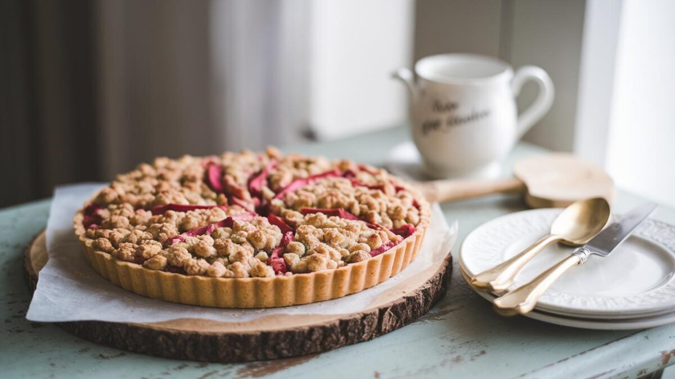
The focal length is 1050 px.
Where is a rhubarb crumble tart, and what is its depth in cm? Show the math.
Location: (252, 229)
Edges: (77, 232), (428, 223)
Size in pixels = √((428 - 77)² + (232 - 223)²) = 351 px
True size ≈ 25.1 cm
Depth = focal length · true size / size in pixels = 1050 · 25.1 / 351 = 75.1 cm
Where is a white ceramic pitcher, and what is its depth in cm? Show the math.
Location: (470, 111)
Edges: (412, 128), (553, 87)
Size in pixels = √((553 - 412)² + (128 - 87)²) = 147 px
True size ≈ 13.4 cm
Depth = focal length · true size / size in pixels = 1050 · 13.4 / 147 = 95.7 cm
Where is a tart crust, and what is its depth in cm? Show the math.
Location: (257, 287)
Edges: (103, 276), (416, 254)
Size in pixels = √((416 - 103)² + (276 - 254)²) = 314 px
True size ≈ 21.0 cm
Depth = focal length · true size / size in pixels = 1050 · 21.0 / 314 = 70.2 cm
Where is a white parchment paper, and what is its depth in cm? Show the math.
Location: (124, 305)
Edges: (40, 278), (448, 248)
Size in pixels = √((448 - 40)² + (278 - 248)²) = 409 px
True size ≈ 28.0 cm
Depth = focal length · true size / size in pixels = 1050 · 28.0 / 409 = 71.9 cm
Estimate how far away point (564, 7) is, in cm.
107.1
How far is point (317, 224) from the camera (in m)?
0.752
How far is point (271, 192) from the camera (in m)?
0.818
